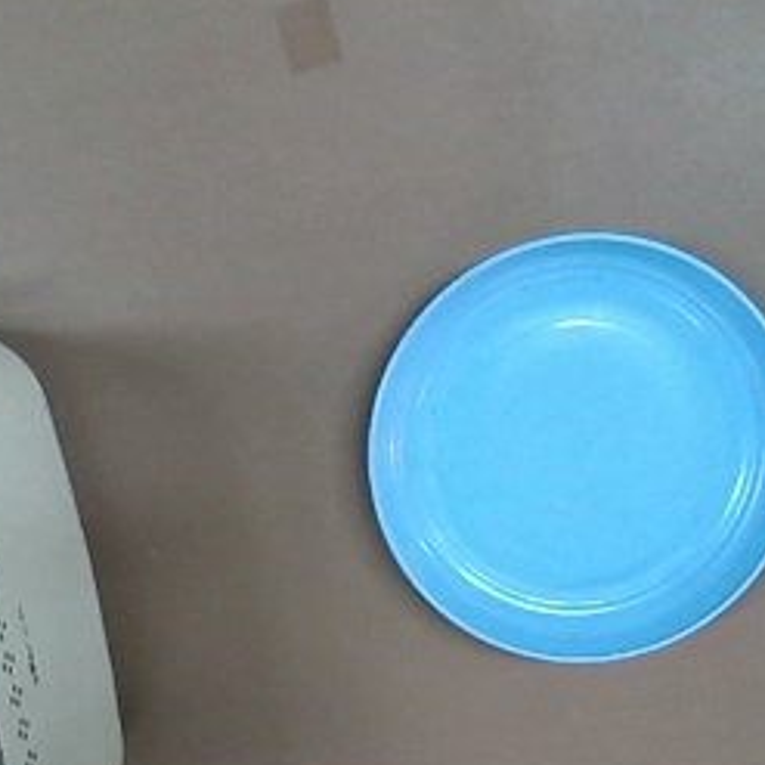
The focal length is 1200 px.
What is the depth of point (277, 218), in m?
0.551
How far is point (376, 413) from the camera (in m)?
0.547
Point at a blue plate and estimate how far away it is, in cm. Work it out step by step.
Location: (586, 422)
Endpoints: (586, 233), (586, 661)
Size in the image = 661 − 233 = 428 px
Actual size ≈ 19.9 cm
Distance from the camera = focal length × actual size ÷ size in the image = 1200 × 19.9 ÷ 428 = 55.8 cm
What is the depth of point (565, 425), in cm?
56.1
